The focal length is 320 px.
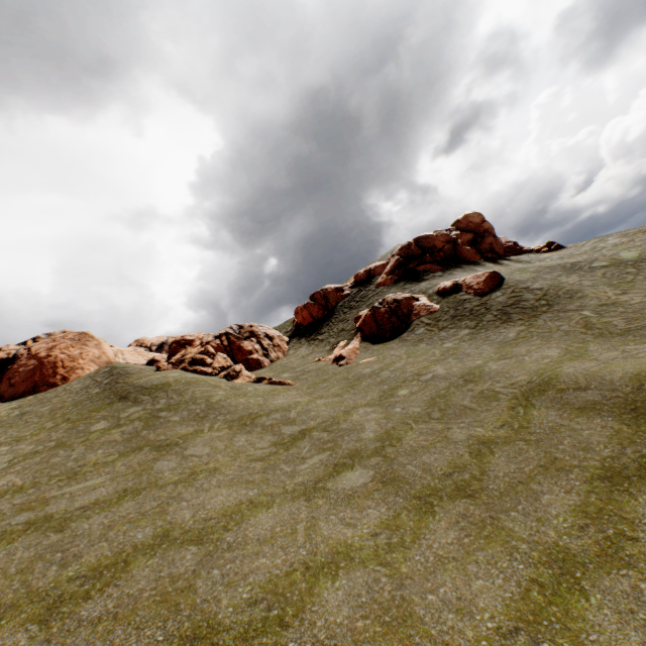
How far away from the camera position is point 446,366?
1753 cm

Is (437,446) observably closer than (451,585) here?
No

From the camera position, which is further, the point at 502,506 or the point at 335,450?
the point at 335,450

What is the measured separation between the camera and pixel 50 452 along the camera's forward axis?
14.4 metres

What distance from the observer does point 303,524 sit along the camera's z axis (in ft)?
28.1

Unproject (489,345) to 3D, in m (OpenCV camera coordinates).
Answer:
(9.51, 1.30, 18.50)

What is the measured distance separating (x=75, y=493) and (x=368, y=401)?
12.1 metres

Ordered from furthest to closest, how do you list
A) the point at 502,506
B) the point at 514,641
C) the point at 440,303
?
1. the point at 440,303
2. the point at 502,506
3. the point at 514,641

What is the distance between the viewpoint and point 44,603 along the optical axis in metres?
7.01

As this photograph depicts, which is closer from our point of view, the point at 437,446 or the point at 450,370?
the point at 437,446

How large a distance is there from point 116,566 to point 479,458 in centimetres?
1009

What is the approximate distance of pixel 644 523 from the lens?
6.62 m

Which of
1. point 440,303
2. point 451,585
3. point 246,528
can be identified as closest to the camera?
point 451,585

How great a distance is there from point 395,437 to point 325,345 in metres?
20.2

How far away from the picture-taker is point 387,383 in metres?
18.0

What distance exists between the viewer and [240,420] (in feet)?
52.4

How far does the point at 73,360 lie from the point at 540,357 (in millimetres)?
34532

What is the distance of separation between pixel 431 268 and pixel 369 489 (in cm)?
2743

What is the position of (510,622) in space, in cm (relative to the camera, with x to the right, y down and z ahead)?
(318, 508, 548)

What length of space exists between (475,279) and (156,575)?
2597cm

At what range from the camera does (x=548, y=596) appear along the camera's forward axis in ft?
19.0

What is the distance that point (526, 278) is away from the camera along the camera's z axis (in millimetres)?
24219

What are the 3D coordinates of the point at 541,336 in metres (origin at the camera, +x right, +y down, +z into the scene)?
(11.72, 0.73, 17.33)
